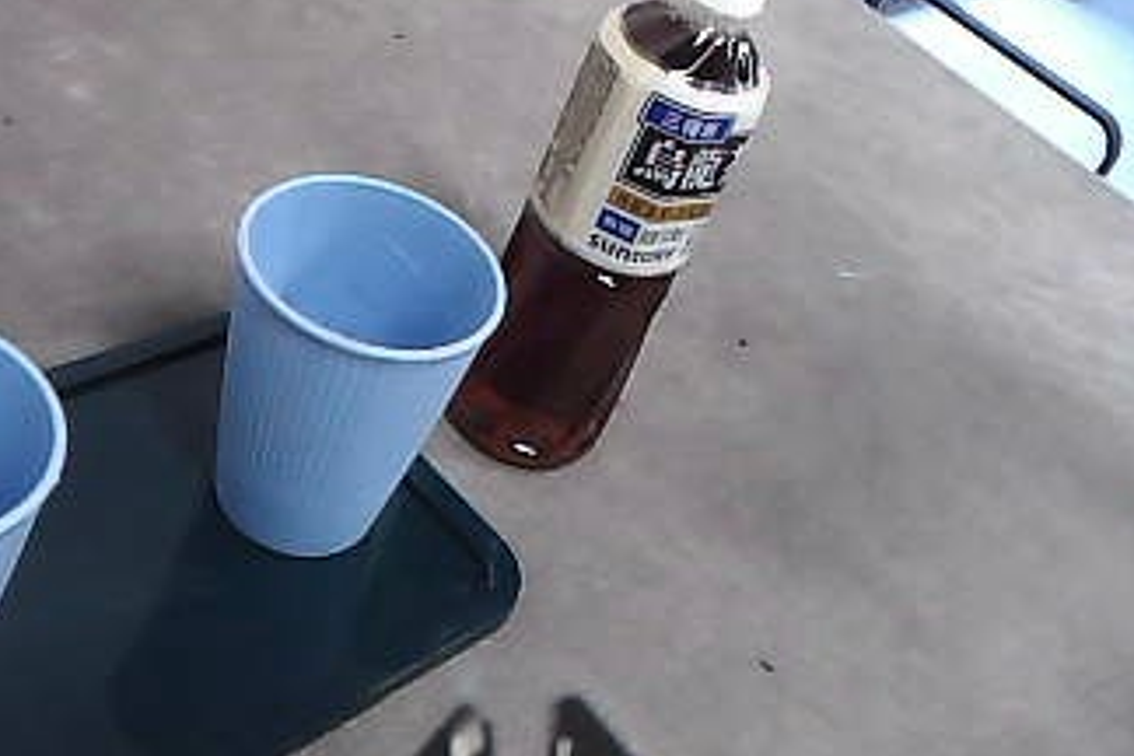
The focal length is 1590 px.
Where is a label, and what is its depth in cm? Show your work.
Position in the image: (642, 155)
Opposite edges: (561, 116), (720, 195)
Size in pixels = √((720 − 561)² + (195 − 116)²) = 178 px
True size ≈ 6.0 cm
Depth = focal length × true size / size in pixels = 1590 × 6.0 / 178 = 53.6 cm
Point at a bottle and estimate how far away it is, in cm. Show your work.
Position in the image: (673, 85)
Opposite edges: (543, 155), (693, 230)
Size in pixels = √((693 − 543)² + (230 − 155)²) = 168 px
True size ≈ 5.8 cm
Depth = focal length × true size / size in pixels = 1590 × 5.8 / 168 = 54.9 cm
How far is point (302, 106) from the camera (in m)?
0.746
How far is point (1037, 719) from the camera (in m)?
0.610
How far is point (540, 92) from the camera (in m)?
0.834
